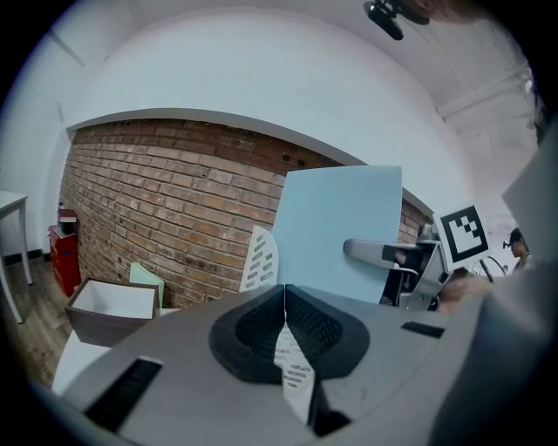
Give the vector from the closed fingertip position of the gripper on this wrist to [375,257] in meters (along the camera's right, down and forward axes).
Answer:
(0.114, -0.006, 0.037)

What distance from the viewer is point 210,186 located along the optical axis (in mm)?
528

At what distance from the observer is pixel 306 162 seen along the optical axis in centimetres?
58.7

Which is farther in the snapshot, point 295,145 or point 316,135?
point 295,145

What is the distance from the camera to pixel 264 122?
420mm

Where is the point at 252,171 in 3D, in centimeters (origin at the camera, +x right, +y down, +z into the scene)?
(-12.9, -22.3, 55.4)

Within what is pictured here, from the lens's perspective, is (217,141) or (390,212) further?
(217,141)

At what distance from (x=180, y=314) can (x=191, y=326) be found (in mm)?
15

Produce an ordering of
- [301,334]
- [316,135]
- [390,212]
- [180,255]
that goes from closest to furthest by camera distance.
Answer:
[301,334] → [390,212] → [316,135] → [180,255]

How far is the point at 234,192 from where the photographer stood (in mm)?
547

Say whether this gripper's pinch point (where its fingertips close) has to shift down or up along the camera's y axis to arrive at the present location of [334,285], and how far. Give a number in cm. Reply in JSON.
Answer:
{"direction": "down", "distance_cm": 4.6}

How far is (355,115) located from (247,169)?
1.846 ft

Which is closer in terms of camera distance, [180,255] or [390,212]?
[390,212]

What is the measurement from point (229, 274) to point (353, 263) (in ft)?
1.782

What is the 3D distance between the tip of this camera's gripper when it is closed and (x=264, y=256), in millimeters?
162

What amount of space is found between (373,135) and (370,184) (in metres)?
0.534

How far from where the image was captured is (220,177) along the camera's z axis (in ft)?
1.749

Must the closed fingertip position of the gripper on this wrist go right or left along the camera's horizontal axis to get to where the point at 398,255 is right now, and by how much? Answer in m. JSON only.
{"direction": "right", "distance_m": 0.132}

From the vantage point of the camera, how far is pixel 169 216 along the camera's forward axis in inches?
19.75

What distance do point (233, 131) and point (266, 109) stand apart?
207mm

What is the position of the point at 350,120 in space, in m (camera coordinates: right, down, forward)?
(0.303, -0.447, 0.458)

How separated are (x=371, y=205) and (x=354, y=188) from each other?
0.136 ft

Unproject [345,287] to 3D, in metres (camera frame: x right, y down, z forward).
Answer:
(0.096, 0.100, 0.173)

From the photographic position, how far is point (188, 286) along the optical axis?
525 millimetres

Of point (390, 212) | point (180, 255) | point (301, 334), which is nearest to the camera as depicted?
point (301, 334)

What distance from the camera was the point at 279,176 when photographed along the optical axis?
0.573 metres

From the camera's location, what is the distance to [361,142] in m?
0.471
